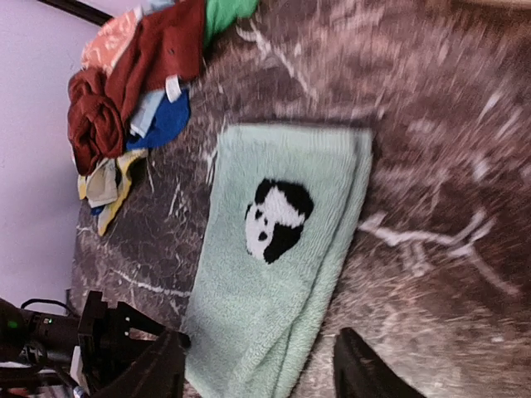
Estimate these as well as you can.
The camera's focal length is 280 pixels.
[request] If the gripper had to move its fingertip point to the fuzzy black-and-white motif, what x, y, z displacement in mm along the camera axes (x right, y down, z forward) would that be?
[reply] (14, -44, 96)
